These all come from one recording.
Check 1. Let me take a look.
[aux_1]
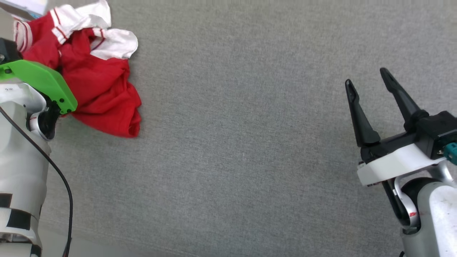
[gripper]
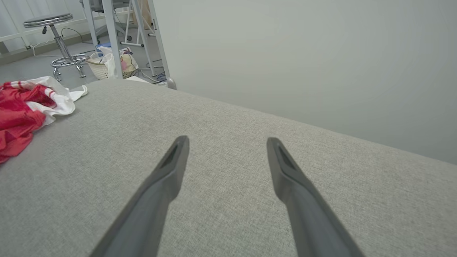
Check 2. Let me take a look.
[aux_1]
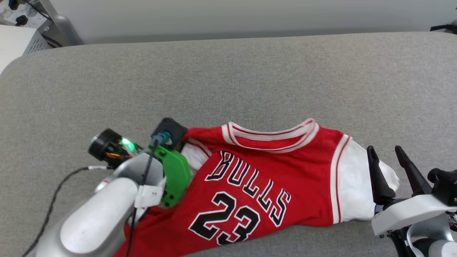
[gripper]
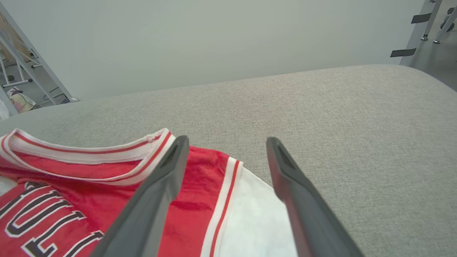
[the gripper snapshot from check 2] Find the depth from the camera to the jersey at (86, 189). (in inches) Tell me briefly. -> I'd say 8.5 inches.
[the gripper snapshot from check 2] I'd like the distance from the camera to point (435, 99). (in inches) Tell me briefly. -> That's 11.8 inches.
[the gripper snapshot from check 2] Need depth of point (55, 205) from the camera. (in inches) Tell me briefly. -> Roughly 7.7 inches.
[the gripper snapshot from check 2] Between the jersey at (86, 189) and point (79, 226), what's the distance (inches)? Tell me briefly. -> Just about 1.6 inches.
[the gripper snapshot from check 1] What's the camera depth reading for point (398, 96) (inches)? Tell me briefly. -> Point (398, 96) sits about 15.4 inches away.
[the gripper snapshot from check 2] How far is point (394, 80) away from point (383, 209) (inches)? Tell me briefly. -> They're about 10.6 inches apart.
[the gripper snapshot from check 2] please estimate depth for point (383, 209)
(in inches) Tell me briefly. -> Close to 7.6 inches.
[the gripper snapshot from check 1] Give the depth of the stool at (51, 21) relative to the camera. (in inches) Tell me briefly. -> 50.2 inches.
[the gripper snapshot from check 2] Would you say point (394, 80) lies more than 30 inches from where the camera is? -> No.
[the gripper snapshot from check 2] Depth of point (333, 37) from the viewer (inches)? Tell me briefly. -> Estimated at 21.1 inches.
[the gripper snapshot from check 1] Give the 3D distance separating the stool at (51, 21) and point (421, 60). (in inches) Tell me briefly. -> Approximately 77.0 inches.
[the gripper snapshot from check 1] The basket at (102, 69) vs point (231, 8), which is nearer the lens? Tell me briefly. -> I'd say point (231, 8).
